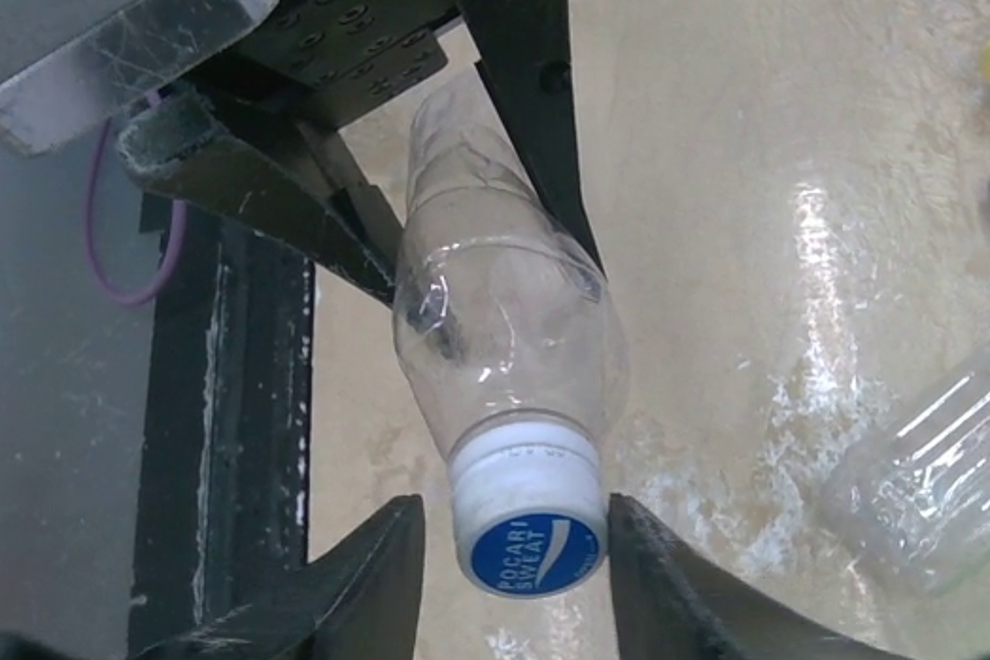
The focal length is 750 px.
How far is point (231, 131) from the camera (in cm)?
13.8
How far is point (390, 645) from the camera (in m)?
0.118
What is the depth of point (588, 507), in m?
0.138
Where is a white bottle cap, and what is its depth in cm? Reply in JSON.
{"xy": [529, 498], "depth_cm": 13.5}
